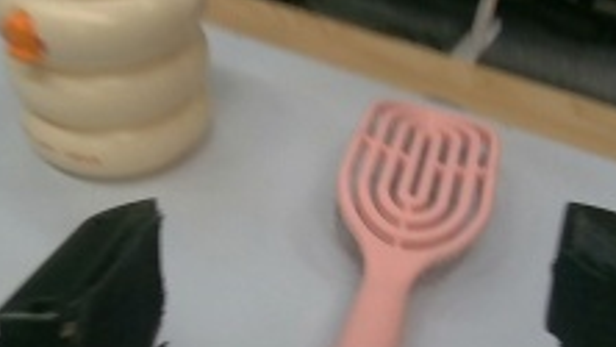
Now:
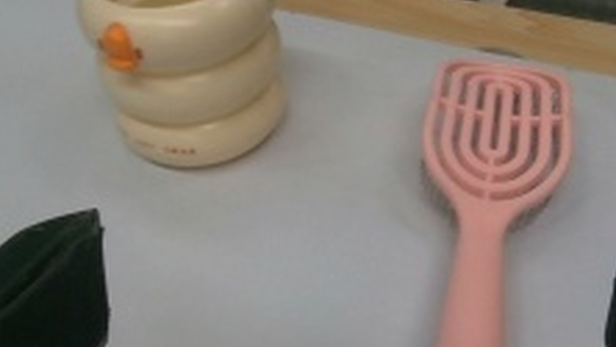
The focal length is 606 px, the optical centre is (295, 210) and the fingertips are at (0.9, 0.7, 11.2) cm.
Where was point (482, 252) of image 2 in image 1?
[383, 304]
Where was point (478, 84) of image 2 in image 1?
[407, 127]
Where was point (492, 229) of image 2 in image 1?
[399, 279]
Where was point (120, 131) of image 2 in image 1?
[24, 130]
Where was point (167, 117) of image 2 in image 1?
[73, 120]
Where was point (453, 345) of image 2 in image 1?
out of view
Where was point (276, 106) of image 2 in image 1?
[196, 125]
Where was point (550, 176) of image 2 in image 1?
[468, 230]
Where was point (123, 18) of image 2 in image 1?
[32, 6]
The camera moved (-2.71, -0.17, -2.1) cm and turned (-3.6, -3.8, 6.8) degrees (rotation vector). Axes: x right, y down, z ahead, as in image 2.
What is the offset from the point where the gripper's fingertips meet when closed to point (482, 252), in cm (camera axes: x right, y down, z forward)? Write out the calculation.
Match in image 1: (383, 304)
Lens distortion: small
Corrected for the turn = (383, 304) rotated by (3.6, 3.8, -6.8) degrees = (432, 253)
Parallax in x = 432 − 482 = -50 px
Pixels from centre = 432 − 295 = 137 px
Depth = (focal length × move right − pixels from centre × move ahead) / parallax = (606 × (-2.71) − 137 × (-2.1)) / (-50) = (-1642.26 − (-287.7)) / (-50) = -1354.56 / (-50) = 27.1 cm
Right of the camera = (x − centre x) × depth / focal length = (482 − 295) × 27.1 / 606 = 8.4 cm
Down from the camera = (y − centre y) × depth / focal length = (252 − 210) × 27.1 / 606 = 1.9 cm
From the fingertips = (right, down, depth) − fingertips = (8.4, 1.9, 27.1) − (0.9, 0.7, 11.2) = (7.5, 1.2, 15.9) cm
Is that point where the fingertips would close? no
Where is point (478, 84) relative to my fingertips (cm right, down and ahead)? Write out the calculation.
Match in image 1: (407, 127)
Lens distortion: small
Corrected for the turn = (407, 127) rotated by (3.6, 3.8, -6.8) degrees = (437, 71)
Parallax in x = 437 − 478 = -41 px
Pixels from centre = 437 − 295 = 142 px
Depth = (focal length × move right − pixels from centre × move ahead) / parallax = (606 × (-2.71) − 142 × (-2.1)) / (-41) = (-1642.26 − (-298.2)) / (-41) = -1344.06 / (-41) = 32.8 cm
Right of the camera = (x − centre x) × depth / focal length = (478 − 295) × 32.8 / 606 = 9.9 cm
Down from the camera = (y − centre y) × depth / focal length = (84 − 210) × 32.8 / 606 = -6.8 cm
From the fingertips = (right, down, depth) − fingertips = (9.9, -6.8, 32.8) − (0.9, 0.7, 11.2) = (9.0, -7.5, 21.6) cm
Is that point where the fingertips would close? no
